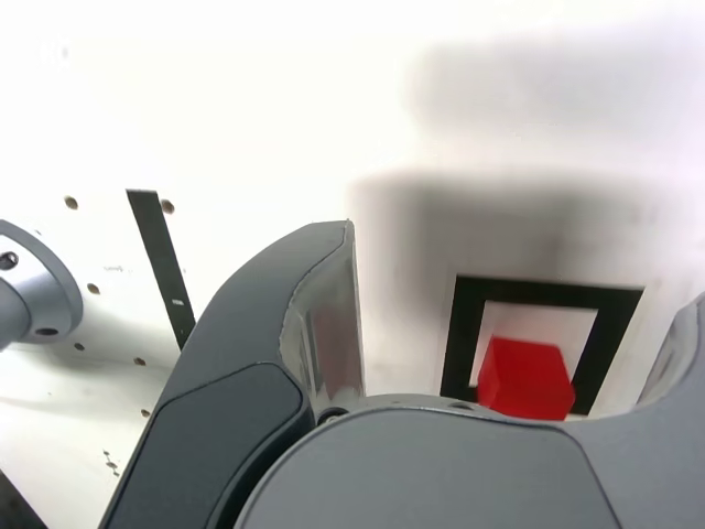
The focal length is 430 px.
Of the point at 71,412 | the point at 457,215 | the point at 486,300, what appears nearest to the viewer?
the point at 457,215

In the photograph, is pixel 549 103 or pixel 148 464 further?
pixel 549 103

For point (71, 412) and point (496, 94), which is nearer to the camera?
point (496, 94)

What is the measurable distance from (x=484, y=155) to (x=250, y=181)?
0.393 feet

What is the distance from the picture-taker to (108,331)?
0.319 m

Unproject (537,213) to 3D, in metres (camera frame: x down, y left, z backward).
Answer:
(-0.026, -0.093, -0.212)

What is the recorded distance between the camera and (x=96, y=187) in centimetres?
25.0

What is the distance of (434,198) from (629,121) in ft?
0.293

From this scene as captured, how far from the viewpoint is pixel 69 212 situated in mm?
263

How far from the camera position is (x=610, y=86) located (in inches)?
6.96

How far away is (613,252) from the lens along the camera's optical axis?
217 mm

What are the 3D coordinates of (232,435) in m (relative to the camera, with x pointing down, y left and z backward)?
(0.025, 0.017, -0.064)

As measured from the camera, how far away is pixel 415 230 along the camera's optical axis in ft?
0.752

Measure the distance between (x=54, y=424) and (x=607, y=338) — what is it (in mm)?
476

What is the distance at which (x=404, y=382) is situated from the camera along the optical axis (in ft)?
0.967

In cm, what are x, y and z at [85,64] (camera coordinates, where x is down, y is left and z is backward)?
(-9.9, 13.0, -21.0)

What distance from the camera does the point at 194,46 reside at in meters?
0.197

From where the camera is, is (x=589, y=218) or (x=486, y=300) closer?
(x=589, y=218)

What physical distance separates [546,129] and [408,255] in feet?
0.301

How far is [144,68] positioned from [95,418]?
1.073 feet

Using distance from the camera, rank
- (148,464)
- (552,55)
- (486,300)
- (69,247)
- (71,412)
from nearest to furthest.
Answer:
(148,464), (552,55), (486,300), (69,247), (71,412)

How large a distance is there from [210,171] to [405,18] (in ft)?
0.404

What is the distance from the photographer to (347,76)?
0.632ft
